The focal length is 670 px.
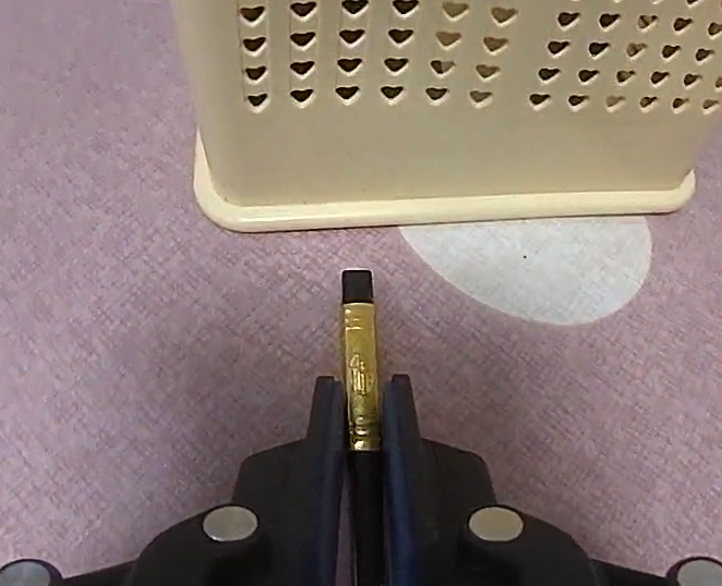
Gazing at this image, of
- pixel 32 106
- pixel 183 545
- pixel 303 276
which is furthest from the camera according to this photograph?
pixel 32 106

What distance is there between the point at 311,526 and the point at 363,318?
0.208 feet

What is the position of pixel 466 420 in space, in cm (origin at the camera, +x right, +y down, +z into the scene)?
(2.1, 2.6, 13.4)

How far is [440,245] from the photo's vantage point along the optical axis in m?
0.156

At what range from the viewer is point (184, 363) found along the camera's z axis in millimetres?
137

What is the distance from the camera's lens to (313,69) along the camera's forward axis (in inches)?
4.69

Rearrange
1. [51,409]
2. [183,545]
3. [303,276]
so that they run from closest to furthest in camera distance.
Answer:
1. [183,545]
2. [51,409]
3. [303,276]

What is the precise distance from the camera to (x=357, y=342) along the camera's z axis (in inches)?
5.38

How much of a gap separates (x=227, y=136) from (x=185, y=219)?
0.031 m

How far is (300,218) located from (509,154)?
0.163ft

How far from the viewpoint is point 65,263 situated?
14.7cm

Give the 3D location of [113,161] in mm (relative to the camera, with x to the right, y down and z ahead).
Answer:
(-64, -33, 163)

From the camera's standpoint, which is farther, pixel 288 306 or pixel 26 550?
pixel 288 306

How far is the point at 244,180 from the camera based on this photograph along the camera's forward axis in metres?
0.144

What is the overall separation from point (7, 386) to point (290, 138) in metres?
0.082

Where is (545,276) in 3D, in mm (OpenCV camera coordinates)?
(44, -4, 154)

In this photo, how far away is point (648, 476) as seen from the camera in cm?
12.9

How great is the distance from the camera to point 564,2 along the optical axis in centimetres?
10.7

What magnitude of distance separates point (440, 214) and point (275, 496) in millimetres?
87

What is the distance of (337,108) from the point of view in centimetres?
12.8

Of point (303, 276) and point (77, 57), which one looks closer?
point (303, 276)

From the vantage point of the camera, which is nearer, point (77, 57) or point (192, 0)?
point (192, 0)

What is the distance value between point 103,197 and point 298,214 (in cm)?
5.0
